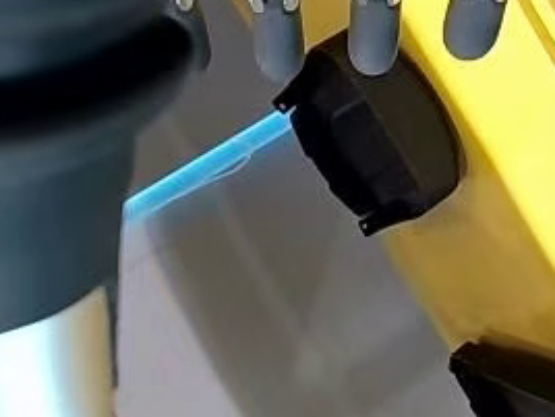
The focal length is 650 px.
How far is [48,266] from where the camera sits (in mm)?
66

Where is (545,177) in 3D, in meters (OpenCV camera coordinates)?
(0.135, -0.016, 0.320)

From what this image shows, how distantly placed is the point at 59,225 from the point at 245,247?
947mm

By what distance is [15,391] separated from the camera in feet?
0.237

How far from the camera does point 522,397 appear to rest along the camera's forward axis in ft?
1.462

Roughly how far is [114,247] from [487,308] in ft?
1.566

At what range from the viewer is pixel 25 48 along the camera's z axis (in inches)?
2.12

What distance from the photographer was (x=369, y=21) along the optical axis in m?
0.170

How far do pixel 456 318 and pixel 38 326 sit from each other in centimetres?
57.1

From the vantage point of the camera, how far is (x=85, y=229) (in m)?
0.066

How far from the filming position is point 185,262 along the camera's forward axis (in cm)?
100.8

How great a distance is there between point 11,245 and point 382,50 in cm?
13.9

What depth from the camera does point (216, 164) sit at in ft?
3.233

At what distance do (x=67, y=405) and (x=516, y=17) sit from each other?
24.8 centimetres

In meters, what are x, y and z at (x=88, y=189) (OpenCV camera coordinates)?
(-0.018, -0.002, 0.064)

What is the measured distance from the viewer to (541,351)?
453mm

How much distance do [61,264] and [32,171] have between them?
0.012 m

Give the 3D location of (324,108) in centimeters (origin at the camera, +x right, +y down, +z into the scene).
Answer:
(3.7, -7.9, 51.0)
